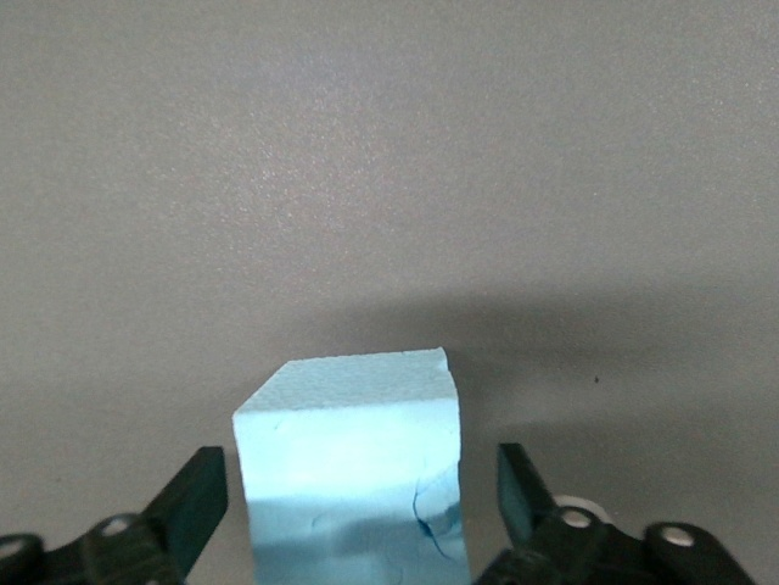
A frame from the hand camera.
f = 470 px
whats the distance to the blue block located at 353,477 from the gripper fingers
A) 5.1 cm
B) 11.0 cm
A)
